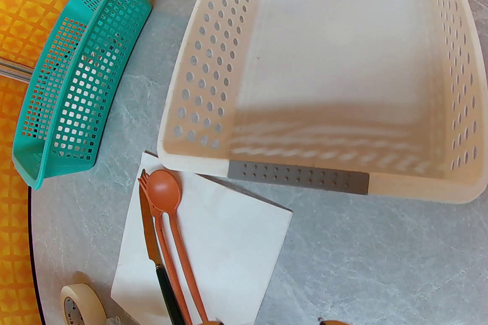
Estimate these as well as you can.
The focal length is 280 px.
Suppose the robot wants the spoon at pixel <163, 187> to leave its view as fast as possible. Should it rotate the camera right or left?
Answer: Right.
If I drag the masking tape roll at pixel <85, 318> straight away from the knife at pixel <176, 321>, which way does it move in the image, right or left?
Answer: Left.
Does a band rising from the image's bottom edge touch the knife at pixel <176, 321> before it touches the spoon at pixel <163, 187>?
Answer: Yes.
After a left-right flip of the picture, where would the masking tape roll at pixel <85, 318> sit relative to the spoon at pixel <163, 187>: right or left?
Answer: Right.
